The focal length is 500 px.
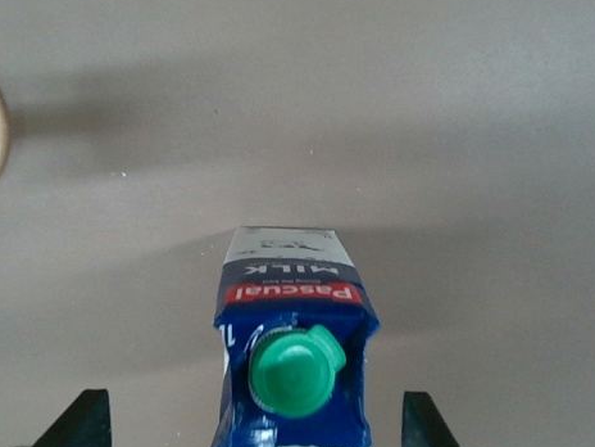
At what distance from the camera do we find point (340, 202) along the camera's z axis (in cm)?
37.4

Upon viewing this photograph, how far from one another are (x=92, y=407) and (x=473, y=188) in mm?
320

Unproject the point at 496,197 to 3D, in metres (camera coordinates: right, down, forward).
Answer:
(0.153, -0.020, 0.383)

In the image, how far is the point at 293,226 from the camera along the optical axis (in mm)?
374

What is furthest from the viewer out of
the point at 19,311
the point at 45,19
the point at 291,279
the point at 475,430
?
the point at 475,430

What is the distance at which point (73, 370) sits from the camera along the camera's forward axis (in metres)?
0.38

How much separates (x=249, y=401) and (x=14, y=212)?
0.27 meters

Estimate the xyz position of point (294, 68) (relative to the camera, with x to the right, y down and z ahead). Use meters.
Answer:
(-0.002, -0.110, 0.356)

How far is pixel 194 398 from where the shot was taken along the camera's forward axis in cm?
39.0

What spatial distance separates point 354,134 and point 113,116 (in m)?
0.17

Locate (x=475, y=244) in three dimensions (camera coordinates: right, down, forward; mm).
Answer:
(138, 16, 388)

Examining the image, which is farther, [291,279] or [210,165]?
[210,165]

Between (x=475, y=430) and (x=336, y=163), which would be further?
(x=475, y=430)

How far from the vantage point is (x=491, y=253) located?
0.39 m

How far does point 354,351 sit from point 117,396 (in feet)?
0.89

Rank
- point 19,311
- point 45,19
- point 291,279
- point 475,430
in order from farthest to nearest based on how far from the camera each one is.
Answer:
point 475,430, point 19,311, point 45,19, point 291,279

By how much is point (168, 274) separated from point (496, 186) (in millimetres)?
258

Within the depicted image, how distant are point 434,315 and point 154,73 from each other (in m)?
0.28

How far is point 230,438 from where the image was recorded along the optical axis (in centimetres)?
17.8

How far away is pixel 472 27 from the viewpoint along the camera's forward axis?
0.36 m

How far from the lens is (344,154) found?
368 mm

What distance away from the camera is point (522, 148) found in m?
0.38

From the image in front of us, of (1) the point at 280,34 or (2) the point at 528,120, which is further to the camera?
(2) the point at 528,120
